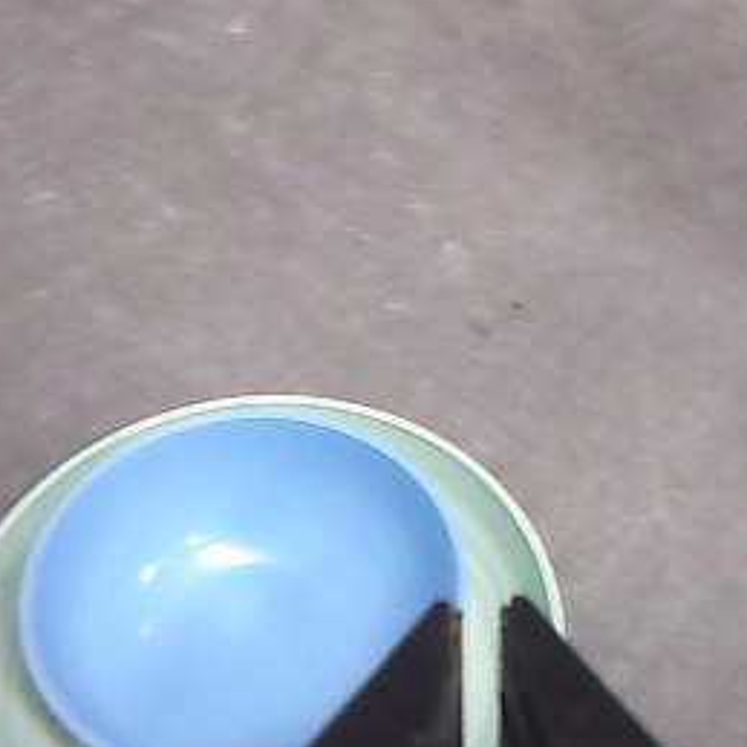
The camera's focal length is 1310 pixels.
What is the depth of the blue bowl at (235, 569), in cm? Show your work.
Actual size ≈ 13.3 cm
Edge pixels: (72, 734), (371, 445)
Size in the image = √((371 − 72)² + (734 − 445)²) = 416 px
Depth = focal length × actual size ÷ size in the image = 1310 × 13.3 ÷ 416 = 41.9 cm
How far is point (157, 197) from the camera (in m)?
0.621
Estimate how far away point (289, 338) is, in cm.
56.0
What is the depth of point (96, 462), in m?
0.484
